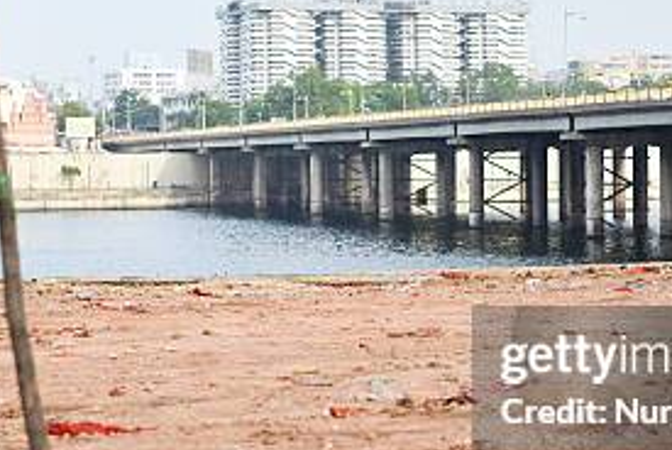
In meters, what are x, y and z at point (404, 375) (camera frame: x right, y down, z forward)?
(0.69, 1.51, 17.87)

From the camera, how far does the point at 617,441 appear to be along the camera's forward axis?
13895 mm

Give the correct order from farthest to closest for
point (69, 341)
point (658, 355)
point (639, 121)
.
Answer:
point (639, 121)
point (69, 341)
point (658, 355)

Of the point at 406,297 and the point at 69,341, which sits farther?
the point at 406,297

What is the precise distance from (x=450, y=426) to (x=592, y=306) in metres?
10.5

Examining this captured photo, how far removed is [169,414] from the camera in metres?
15.9

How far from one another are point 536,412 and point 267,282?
18114 mm

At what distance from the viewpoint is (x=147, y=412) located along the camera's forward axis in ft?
52.9

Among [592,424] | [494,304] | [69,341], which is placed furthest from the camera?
[494,304]

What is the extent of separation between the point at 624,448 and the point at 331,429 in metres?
2.46

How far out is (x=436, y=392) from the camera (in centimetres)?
1664

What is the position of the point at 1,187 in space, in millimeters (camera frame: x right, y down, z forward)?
(-1859, -210, 9844)

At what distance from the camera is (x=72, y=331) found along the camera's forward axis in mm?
23748

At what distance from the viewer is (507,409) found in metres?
15.4

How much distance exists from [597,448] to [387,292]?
15917mm

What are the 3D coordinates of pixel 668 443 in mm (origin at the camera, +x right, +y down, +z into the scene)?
(2557, 1683, 13652)

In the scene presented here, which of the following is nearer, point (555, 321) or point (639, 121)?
point (555, 321)

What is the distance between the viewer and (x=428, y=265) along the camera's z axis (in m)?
61.6

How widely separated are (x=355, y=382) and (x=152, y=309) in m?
10.2

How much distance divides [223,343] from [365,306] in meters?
5.17

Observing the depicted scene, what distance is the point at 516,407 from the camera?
50.6ft

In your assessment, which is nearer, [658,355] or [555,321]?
[658,355]

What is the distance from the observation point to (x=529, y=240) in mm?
78564
